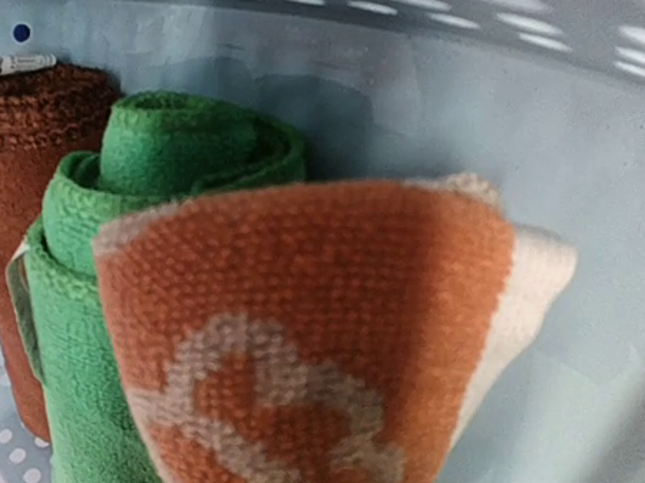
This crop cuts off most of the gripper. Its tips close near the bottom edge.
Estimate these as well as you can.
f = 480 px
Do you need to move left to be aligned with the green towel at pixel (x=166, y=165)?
Yes
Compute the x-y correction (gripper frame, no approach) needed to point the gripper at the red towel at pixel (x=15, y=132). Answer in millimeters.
Left by 83mm, then up by 60mm
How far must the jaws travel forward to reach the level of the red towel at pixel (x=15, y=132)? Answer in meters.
About 0.053m
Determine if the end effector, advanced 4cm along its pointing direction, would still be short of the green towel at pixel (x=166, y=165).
No
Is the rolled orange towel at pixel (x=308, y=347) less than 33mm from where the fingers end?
No
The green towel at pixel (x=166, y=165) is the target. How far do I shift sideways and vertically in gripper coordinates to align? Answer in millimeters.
Left by 27mm, then up by 60mm
